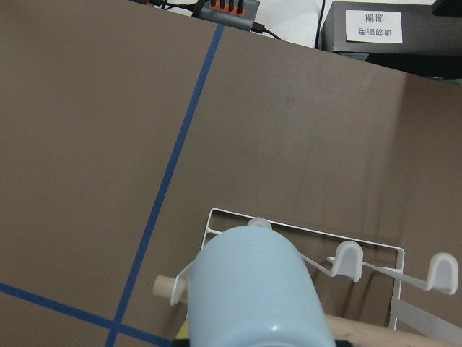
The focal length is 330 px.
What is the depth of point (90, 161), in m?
0.42
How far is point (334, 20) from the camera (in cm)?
48.3
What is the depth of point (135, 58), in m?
0.44
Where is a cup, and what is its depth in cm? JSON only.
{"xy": [253, 288], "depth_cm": 13.1}
